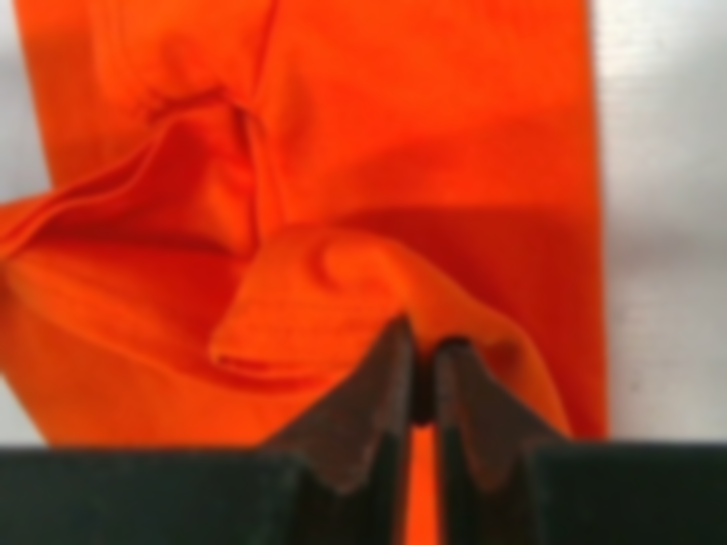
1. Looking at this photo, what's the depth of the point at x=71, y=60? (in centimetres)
25.7 centimeters
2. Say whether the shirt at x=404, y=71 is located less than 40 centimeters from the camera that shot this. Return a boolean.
true
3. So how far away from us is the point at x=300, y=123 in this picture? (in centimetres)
21.4 centimeters
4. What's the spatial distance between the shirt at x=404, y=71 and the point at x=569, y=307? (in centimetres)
8.8 centimeters
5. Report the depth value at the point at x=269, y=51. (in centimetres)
20.8 centimeters
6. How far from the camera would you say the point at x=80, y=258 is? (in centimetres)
21.9 centimeters
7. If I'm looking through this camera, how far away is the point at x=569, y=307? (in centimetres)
20.0 centimeters
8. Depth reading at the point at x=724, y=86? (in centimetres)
17.0 centimeters
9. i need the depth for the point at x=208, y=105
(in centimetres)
22.2 centimeters
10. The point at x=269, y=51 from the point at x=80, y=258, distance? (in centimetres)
8.8 centimeters
